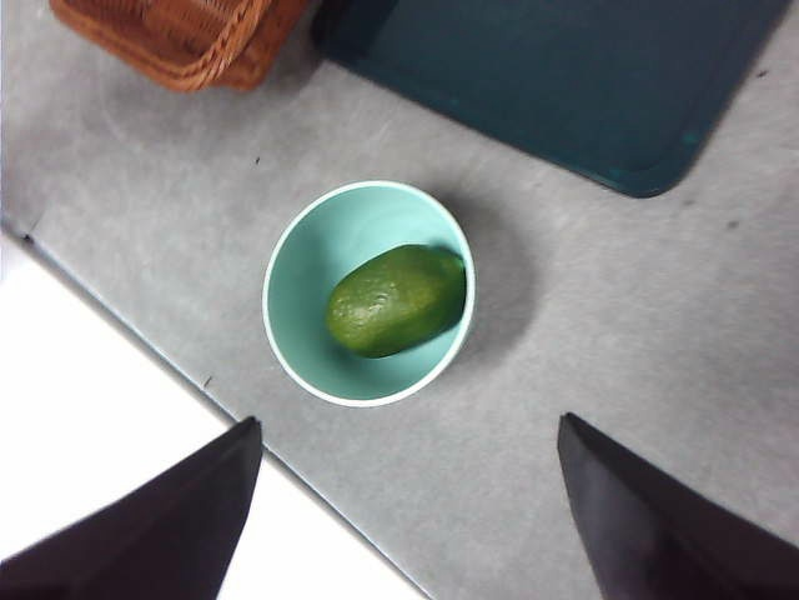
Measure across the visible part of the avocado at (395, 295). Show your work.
Real span ≈ 5.3 cm
Opposite edges: (376, 257), (419, 344)
Apparent span = sqrt((419 - 376)^2 + (344 - 257)^2) = 97 px
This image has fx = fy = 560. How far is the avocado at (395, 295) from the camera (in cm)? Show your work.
Depth = focal length * real span / apparent span = 560 * 5.3 / 97 = 30.6 cm
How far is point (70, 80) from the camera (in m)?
0.481
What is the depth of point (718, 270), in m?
0.288
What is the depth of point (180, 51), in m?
0.420
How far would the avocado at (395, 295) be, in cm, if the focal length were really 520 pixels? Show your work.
Depth = focal length * real span / apparent span = 520 * 5.3 / 97 = 28.4 cm
